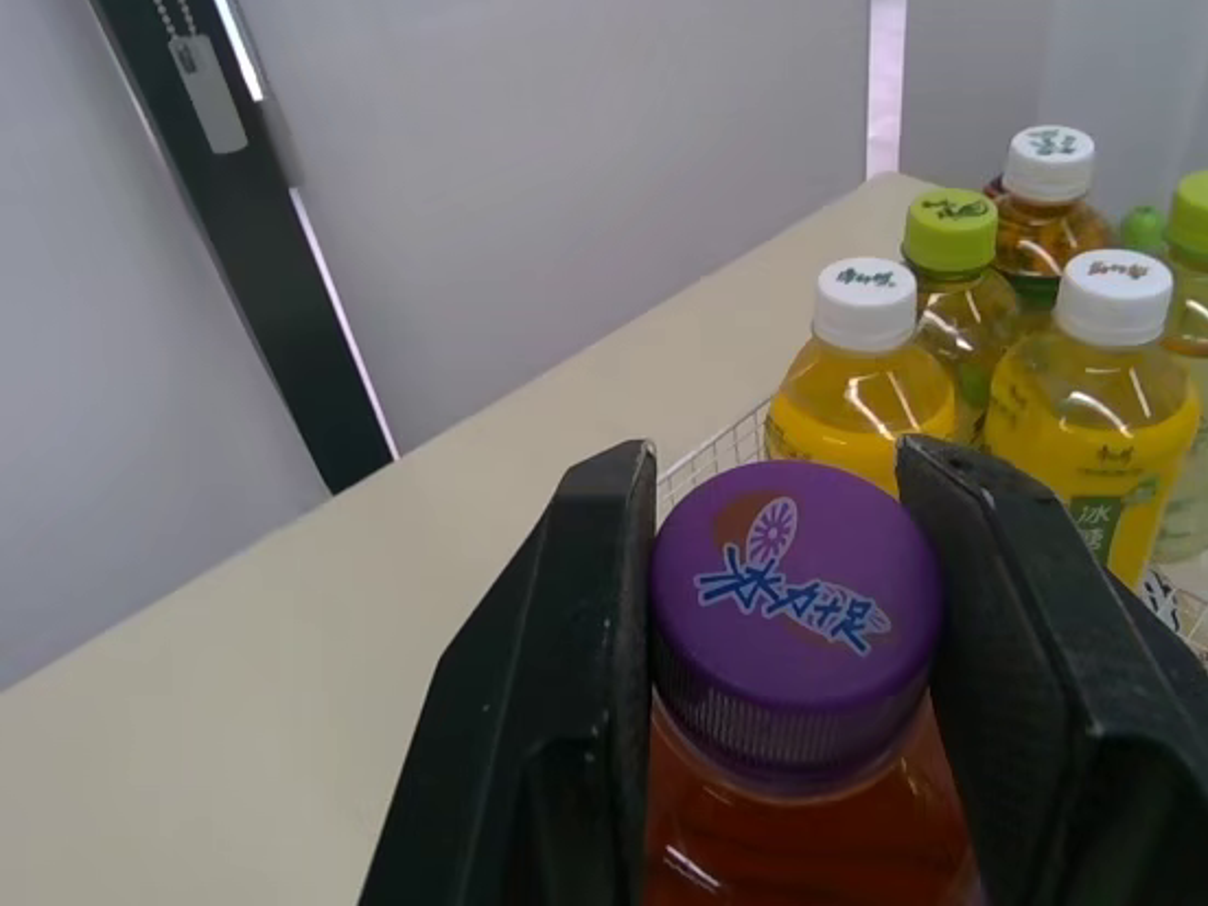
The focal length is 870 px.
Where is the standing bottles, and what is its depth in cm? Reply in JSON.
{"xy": [990, 324], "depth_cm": 30.4}
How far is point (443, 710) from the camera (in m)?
0.06
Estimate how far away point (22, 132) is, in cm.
52.7
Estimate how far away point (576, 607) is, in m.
0.07
